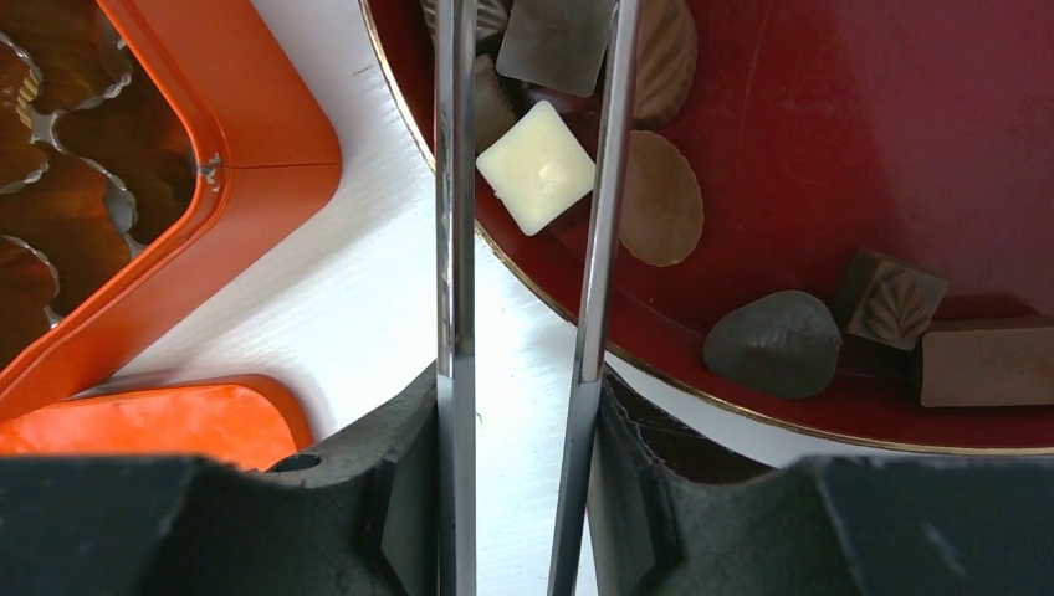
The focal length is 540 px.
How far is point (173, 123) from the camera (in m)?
0.168
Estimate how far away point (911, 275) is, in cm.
13.6
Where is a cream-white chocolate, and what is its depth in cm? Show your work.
Position in the image: (536, 167)
Edge pixels: (498, 197), (576, 139)
Apparent span = sqrt((576 - 498)**2 + (197 - 139)**2) = 97 px
Real span ~ 2.7 cm
Depth = focal length * real span / apparent span = 540 * 2.7 / 97 = 15.0 cm
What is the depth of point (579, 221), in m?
0.163
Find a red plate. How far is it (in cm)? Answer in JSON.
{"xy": [861, 130], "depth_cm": 14.2}
